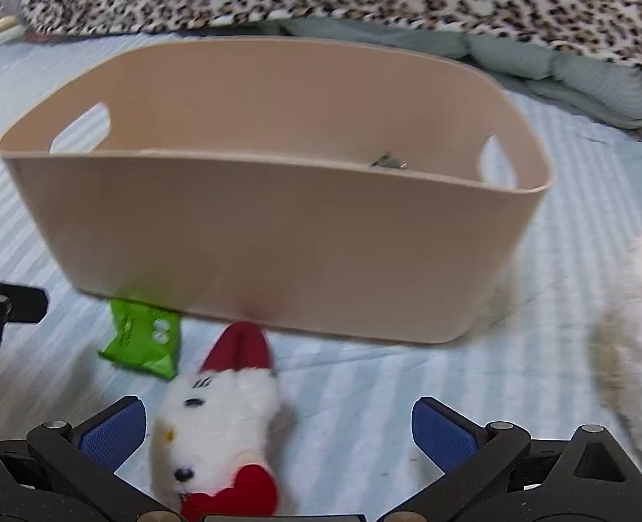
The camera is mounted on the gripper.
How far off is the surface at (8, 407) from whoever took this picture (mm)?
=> 181
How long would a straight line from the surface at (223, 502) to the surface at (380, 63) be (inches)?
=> 12.4
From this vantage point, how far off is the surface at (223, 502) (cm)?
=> 13.1
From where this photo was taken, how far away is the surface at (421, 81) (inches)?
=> 12.2
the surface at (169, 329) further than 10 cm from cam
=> yes
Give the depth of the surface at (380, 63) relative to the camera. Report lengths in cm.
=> 30.8
